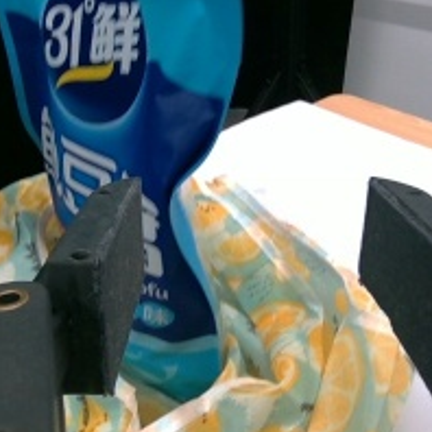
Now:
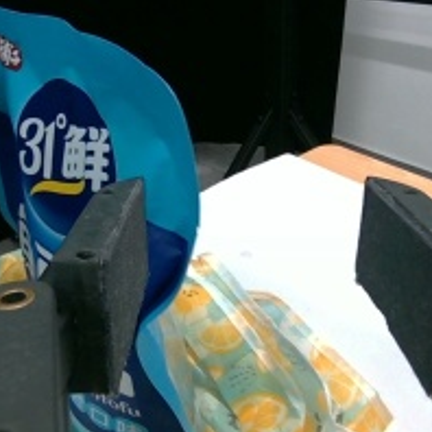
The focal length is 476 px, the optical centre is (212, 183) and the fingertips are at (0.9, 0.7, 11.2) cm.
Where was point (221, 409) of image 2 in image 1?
[240, 318]
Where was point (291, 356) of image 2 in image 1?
[309, 262]
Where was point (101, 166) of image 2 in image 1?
[131, 44]
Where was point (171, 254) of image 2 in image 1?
[201, 120]
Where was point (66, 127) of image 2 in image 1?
[94, 9]
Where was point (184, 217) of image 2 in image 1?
[219, 76]
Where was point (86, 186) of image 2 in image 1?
[114, 69]
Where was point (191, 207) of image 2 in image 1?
[228, 63]
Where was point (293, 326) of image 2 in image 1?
[309, 245]
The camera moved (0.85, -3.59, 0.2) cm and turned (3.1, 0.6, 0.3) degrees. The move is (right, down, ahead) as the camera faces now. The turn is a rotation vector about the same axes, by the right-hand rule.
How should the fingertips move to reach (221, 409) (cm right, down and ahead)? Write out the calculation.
Match in image 1: (240, 318)
Lens distortion: small
Corrected for the turn = (240, 318) rotated by (-3.1, -0.6, -0.3) degrees = (236, 346)
Parallax in y = 346 - 409 = -63 px
Pixels from centre = 346 - 183 = 163 px
Depth = (focal length * move down - pixels from centre * move ahead) / parallax = (476 * (-3.59) - 163 * 0.2) / (-63) = (-1708.84 - 32.6) / (-63) = -1741.44 / (-63) = 27.6 cm
Right of the camera = (x - centre x) * depth / focal length = (221 - 212) * 27.6 / 476 = 0.5 cm
Down from the camera = (y - centre y) * depth / focal length = (409 - 183) * 27.6 / 476 = 13.1 cm
From the fingertips = (right, down, depth) - fingertips = (0.5, 13.1, 27.6) - (0.9, 0.7, 11.2) = (-0.4, 12.4, 16.4) cm
Would the fingertips close on that exact spot? no
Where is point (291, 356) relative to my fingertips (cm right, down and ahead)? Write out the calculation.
Match in image 1: (309, 262)
Lens distortion: small
Corrected for the turn = (309, 262) rotated by (-3.1, -0.6, -0.3) degrees = (305, 288)
Parallax in y = 288 - 356 = -68 px
Pixels from centre = 288 - 183 = 105 px
Depth = (focal length * move down - pixels from centre * move ahead) / parallax = (476 * (-3.59) - 105 * 0.2) / (-68) = (-1708.84 - 21) / (-68) = -1729.84 / (-68) = 25.4 cm
Right of the camera = (x - centre x) * depth / focal length = (291 - 212) * 25.4 / 476 = 4.2 cm
Down from the camera = (y - centre y) * depth / focal length = (356 - 183) * 25.4 / 476 = 9.2 cm
From the fingertips = (right, down, depth) - fingertips = (4.2, 9.2, 25.4) - (0.9, 0.7, 11.2) = (3.3, 8.5, 14.2) cm
Would the fingertips close on that exact spot? no
